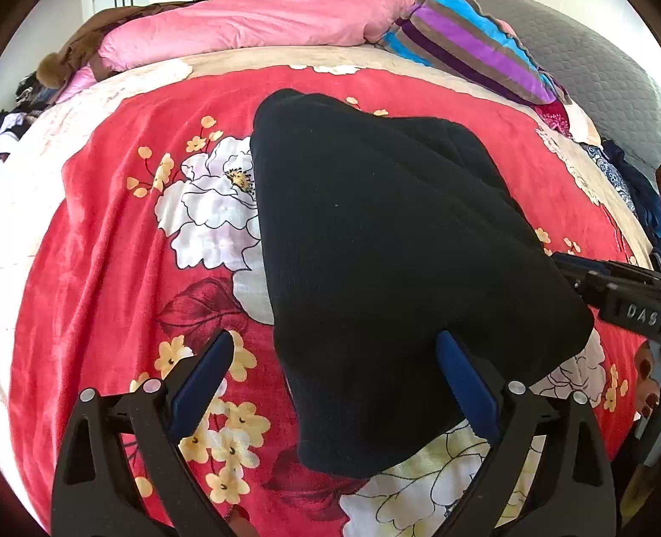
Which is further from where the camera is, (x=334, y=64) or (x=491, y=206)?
(x=334, y=64)

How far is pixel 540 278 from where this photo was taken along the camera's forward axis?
111 millimetres

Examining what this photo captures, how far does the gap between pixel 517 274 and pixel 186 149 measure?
288 millimetres

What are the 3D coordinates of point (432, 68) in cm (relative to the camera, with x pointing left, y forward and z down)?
(-27.5, 51.2, -53.7)

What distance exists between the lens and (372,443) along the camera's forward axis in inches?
3.47

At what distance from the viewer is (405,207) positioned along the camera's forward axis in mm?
115

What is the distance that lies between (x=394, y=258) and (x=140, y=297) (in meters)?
0.156

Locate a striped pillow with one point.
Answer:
(474, 47)

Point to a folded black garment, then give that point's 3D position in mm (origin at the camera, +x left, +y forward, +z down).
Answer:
(376,247), at (-19, 108, -9)

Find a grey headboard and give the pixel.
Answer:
(609, 76)

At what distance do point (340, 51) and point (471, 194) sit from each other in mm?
600

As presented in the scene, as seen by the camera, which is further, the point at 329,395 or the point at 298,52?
the point at 298,52

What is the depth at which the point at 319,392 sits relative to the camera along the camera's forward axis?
9.5 cm

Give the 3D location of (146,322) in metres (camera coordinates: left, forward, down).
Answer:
(0.115, 0.131, 0.034)

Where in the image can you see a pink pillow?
(257, 26)

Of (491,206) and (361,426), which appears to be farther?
(491,206)

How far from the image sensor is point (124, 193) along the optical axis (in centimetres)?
17.2

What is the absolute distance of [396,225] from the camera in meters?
0.111

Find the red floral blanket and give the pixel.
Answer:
(100, 268)

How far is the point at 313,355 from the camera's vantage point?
3.92 inches

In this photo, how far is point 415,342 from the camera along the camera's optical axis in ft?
0.321
